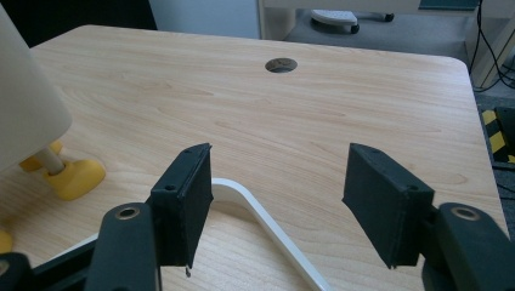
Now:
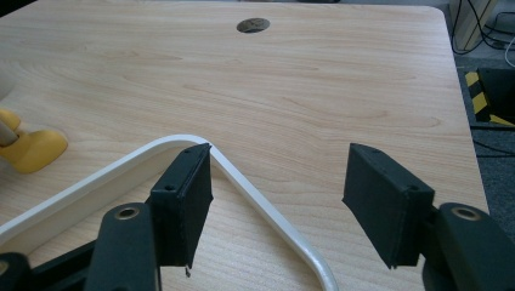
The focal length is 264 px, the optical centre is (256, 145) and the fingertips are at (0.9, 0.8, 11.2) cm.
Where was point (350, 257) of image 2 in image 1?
out of view
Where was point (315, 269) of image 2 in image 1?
out of view
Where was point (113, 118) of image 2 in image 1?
[148, 150]
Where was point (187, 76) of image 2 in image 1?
[218, 113]
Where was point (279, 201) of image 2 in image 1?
[309, 250]
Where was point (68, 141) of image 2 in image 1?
[106, 170]
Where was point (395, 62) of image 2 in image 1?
[420, 113]
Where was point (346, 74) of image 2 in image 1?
[373, 122]
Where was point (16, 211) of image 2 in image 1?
[56, 238]
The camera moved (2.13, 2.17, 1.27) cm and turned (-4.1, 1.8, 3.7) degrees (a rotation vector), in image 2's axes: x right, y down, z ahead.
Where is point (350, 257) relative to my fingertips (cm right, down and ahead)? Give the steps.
Same point in image 1: out of view, so can't triangulate
Depth by eye ≈ 16.1 cm
Right of the camera = (x − centre x) × depth ÷ focal length = (350 − 256) × 16.1 ÷ 264 = 5.7 cm
Down from the camera = (y − centre y) × depth ÷ focal length = (257 − 145) × 16.1 ÷ 264 = 6.8 cm
Offset = (right, down, depth) − fingertips = (5.7, 6.8, 16.1) − (0.9, 0.8, 11.2) = (4.8, 6.0, 4.9) cm
Between the fingers? no
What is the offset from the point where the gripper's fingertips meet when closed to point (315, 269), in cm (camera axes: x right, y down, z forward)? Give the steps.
Same point in image 1: out of view, so can't triangulate
Depth by eye ≈ 14.4 cm
Right of the camera = (x − centre x) × depth ÷ focal length = (315 − 256) × 14.4 ÷ 264 = 3.2 cm
Down from the camera = (y − centre y) × depth ÷ focal length = (269 − 145) × 14.4 ÷ 264 = 6.8 cm
Offset = (right, down, depth) − fingertips = (3.2, 6.8, 14.4) − (0.9, 0.8, 11.2) = (2.3, 6.0, 3.2) cm
Between the fingers? no
